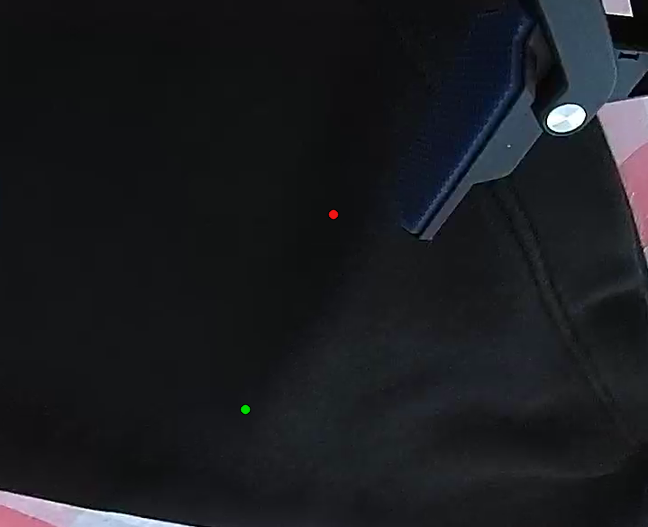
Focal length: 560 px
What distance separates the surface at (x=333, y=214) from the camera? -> Close to 180 mm.
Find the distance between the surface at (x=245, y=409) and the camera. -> About 206 mm from the camera.
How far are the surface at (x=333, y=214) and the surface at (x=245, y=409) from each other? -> My estimate is 83 mm.
